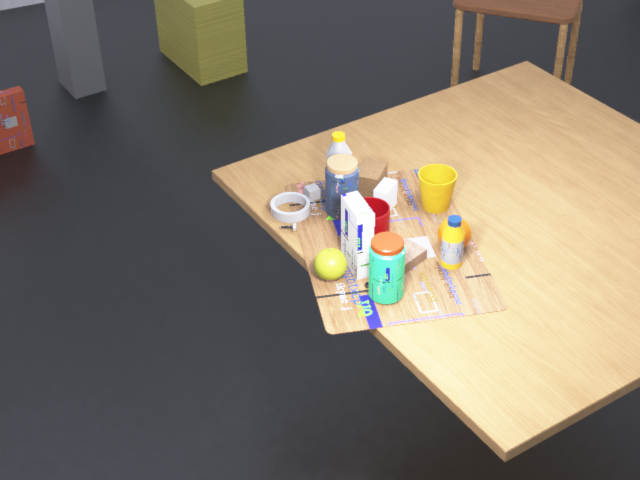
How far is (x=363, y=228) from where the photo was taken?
2.163 meters

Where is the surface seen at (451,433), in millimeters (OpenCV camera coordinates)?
(343, 505, 2691)

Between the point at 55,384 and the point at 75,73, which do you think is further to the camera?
the point at 75,73

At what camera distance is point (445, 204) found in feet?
7.941

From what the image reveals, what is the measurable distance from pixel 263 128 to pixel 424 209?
5.266 ft

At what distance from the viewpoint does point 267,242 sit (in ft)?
11.036

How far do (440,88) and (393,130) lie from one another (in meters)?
1.493

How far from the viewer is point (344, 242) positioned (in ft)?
7.424

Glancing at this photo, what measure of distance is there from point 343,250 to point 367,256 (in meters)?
0.087

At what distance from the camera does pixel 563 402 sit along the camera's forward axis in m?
1.943

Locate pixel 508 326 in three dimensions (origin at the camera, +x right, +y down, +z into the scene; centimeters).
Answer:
(38.7, 17.7, 211.6)

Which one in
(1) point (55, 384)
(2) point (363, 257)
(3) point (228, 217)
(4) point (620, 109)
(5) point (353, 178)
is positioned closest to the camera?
(2) point (363, 257)

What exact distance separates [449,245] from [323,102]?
1.968 metres

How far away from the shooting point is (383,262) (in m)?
2.102

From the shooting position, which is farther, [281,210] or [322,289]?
[281,210]

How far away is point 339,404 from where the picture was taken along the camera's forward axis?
278.0 centimetres

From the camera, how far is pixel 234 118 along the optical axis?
4.006 metres
